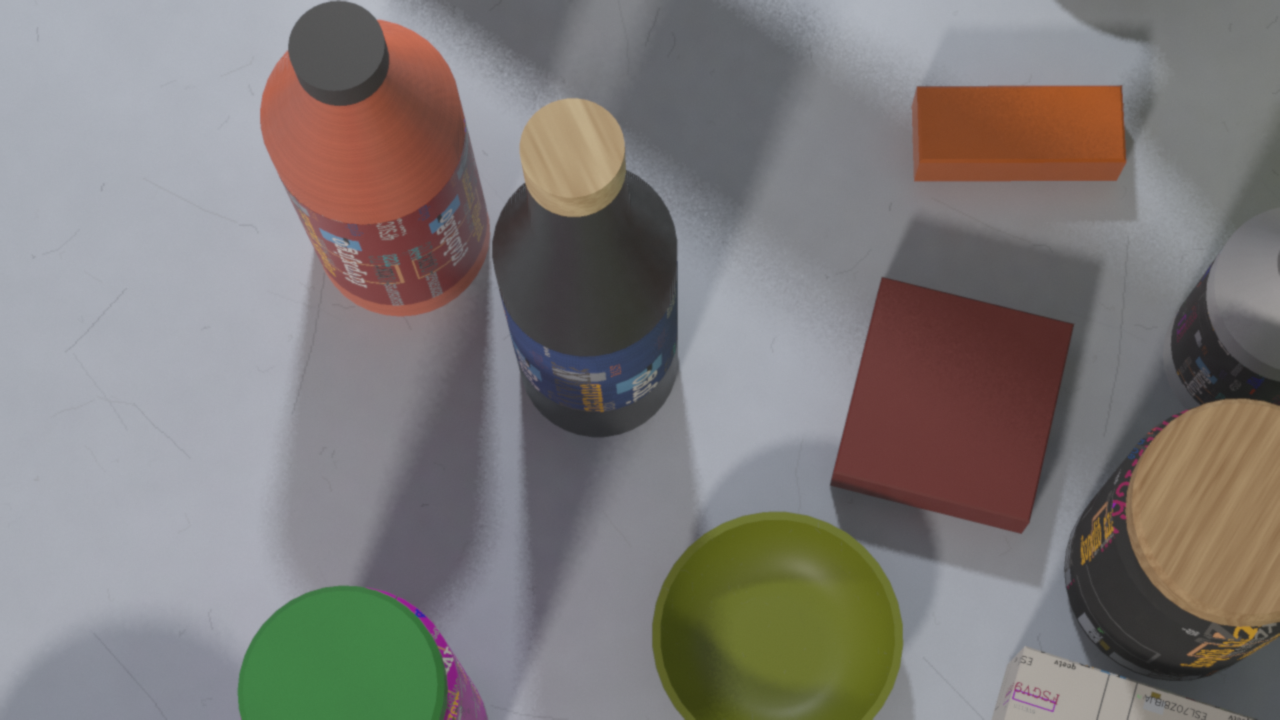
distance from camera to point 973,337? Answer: That's 875 mm.
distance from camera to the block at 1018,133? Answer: That's 896 mm.
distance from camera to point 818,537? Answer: That's 861 mm.
